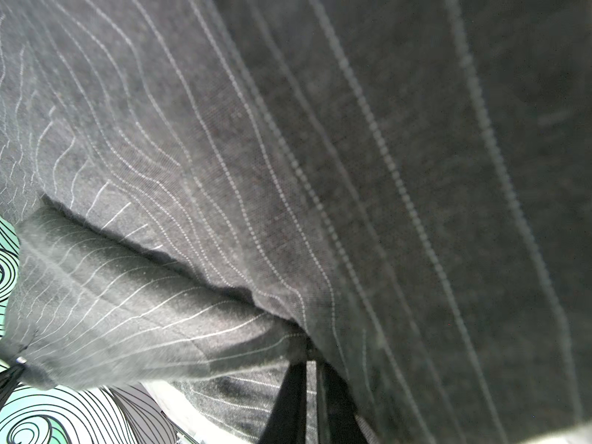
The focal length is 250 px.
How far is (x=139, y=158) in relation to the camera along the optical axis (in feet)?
0.270

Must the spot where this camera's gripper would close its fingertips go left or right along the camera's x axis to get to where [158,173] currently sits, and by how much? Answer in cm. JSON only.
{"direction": "left", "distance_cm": 4.7}

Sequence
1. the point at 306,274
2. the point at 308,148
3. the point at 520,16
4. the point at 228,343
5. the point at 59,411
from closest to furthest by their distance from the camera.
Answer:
the point at 520,16 < the point at 308,148 < the point at 306,274 < the point at 228,343 < the point at 59,411

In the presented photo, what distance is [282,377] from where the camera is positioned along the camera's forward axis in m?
0.107

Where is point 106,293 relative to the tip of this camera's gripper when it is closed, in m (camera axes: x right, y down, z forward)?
(-0.098, -0.016, 0.035)

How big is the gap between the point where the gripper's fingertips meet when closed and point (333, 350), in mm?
15

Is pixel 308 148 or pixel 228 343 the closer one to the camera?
pixel 308 148

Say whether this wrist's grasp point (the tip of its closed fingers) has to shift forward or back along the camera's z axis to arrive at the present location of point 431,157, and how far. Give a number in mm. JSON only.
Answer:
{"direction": "back", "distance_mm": 48}

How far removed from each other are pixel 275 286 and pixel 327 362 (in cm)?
3.1

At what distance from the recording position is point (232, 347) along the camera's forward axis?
0.368ft

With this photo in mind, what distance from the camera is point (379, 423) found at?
2.95 inches

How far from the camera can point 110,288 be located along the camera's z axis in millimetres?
126

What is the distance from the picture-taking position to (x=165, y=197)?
0.286ft

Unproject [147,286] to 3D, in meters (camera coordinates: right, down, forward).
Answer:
(-0.066, 0.027, 0.116)

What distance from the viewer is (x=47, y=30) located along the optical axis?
0.260 feet

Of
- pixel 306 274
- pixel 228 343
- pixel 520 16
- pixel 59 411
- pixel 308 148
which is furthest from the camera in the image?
pixel 59 411

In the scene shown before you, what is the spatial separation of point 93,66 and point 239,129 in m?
0.053

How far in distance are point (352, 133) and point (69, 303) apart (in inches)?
7.93

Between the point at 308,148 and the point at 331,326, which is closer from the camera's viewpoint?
the point at 308,148

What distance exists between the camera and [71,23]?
7.1 centimetres

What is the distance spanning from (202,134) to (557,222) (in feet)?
0.252

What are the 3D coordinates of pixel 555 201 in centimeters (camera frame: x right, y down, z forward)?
(4.5, -0.3, 4.1)

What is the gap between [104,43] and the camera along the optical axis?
6.8cm

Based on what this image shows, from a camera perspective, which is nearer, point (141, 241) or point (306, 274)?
point (306, 274)

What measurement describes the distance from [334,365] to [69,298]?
6.71 inches

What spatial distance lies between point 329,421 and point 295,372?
19mm

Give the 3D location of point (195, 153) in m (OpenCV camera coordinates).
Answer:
(-0.027, -0.018, 0.069)
